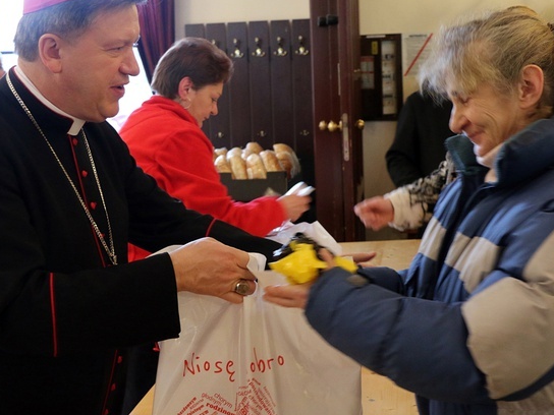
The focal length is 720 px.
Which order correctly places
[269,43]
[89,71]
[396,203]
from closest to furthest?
[89,71]
[396,203]
[269,43]

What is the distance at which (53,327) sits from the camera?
1.19 m

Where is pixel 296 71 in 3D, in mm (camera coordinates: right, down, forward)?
(160, -1097, 5793)

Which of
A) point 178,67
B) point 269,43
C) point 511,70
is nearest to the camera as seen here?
point 511,70

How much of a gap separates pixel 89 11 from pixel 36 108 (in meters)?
0.22

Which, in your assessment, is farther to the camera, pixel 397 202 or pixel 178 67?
pixel 178 67

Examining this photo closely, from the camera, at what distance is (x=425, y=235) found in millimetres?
1308

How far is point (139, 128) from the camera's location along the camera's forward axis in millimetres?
2398

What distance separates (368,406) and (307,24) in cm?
453

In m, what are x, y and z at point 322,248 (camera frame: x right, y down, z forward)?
(0.07, 0.07, 1.16)

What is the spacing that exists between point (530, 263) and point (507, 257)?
0.16 feet

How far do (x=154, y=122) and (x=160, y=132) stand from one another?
0.06 meters

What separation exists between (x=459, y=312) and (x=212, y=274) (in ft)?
1.73

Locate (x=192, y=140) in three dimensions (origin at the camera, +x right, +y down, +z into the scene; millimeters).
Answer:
(-281, -223, 2395)

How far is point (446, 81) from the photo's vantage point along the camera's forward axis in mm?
1239

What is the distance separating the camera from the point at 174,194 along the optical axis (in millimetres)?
2318

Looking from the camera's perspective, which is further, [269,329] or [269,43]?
[269,43]

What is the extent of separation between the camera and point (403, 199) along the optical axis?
1745 millimetres

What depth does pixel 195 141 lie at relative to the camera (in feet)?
7.87

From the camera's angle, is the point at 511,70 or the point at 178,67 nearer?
the point at 511,70

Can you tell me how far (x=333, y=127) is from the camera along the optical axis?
152 inches

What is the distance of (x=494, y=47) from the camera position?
116 centimetres

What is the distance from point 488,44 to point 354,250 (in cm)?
147
